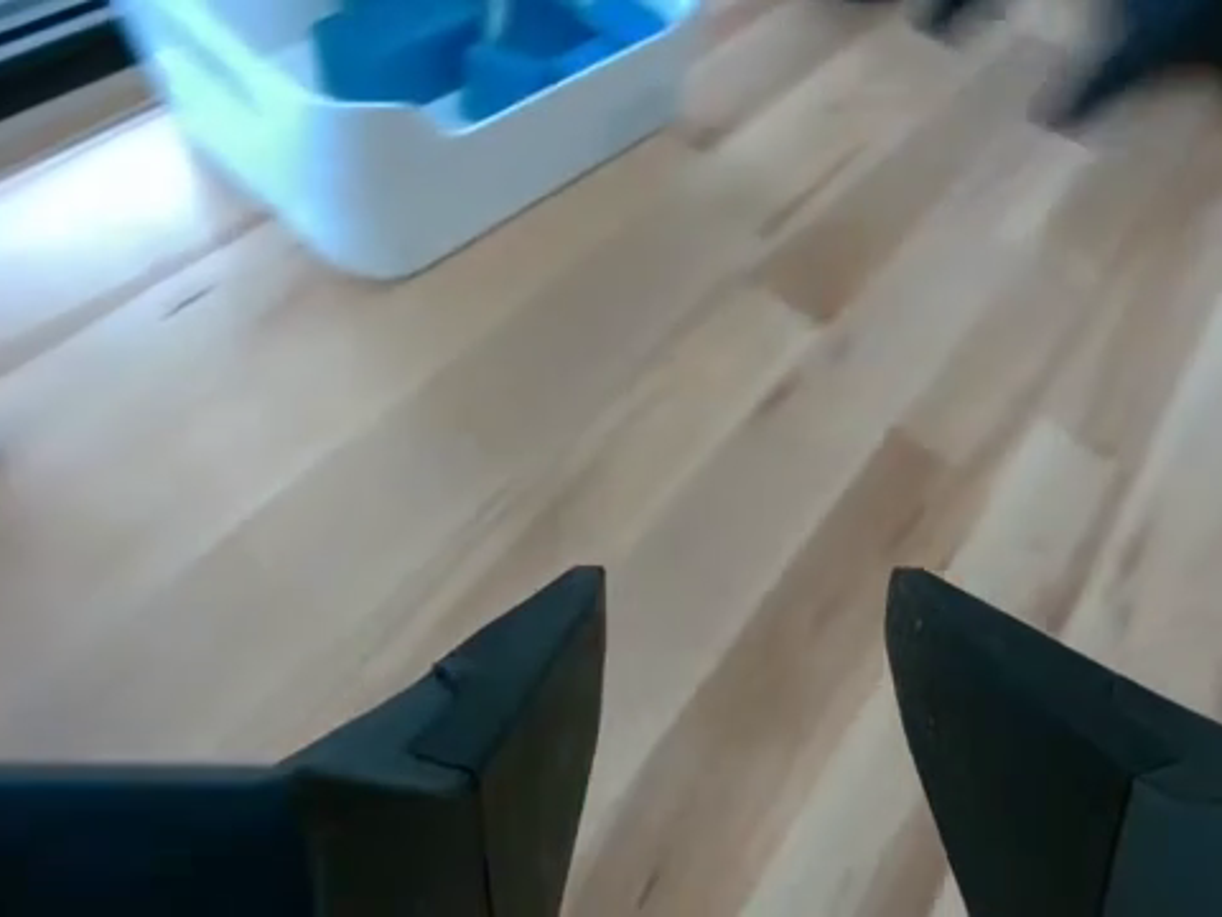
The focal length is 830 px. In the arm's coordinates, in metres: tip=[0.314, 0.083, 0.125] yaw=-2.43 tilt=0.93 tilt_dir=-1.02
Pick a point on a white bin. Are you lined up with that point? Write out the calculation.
White bin: pixel (388, 179)
Spot straight below the gripper: (619, 806)
Gap right in the image: about -0.087 m
Gap up in the image: about 0.169 m
Image right, in the arm's axes = (cos(yaw), sin(yaw)) = (cos(-2.43), sin(-2.43)) = (-0.757, -0.653)
Image up, in the arm's axes = (-sin(yaw), cos(yaw)) = (0.653, -0.757)
Move = gap right * image right + gap up * image up = -0.087 * (-0.757, -0.653) + 0.169 * (0.653, -0.757) = (0.176, -0.071) m
Goal = tip + move = (0.314, 0.083) + (0.176, -0.071) = (0.490, 0.012) m
Distance to move = sqrt(0.176^2 + (-0.071)^2) = 0.190 m
Lined up (within 0.02 m)? 0.190 >= 0.02, so no
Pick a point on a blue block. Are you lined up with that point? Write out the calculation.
Blue block: pixel (388, 47)
Spot straight below the gripper: (619, 806)
Gap right in the image: about -0.106 m
Gap up in the image: about 0.259 m
Image right, in the arm's axes = (cos(yaw), sin(yaw)) = (cos(-2.43), sin(-2.43)) = (-0.757, -0.653)
Image up, in the arm's axes = (-sin(yaw), cos(yaw)) = (0.653, -0.757)
Move = gap right * image right + gap up * image up = -0.106 * (-0.757, -0.653) + 0.259 * (0.653, -0.757) = (0.249, -0.127) m
Goal = tip + move = (0.314, 0.083) + (0.249, -0.127) = (0.563, -0.044) m
Distance to move = sqrt(0.249^2 + (-0.127)^2) = 0.280 m
Lined up (within 0.02 m)? 0.280 >= 0.02, so no
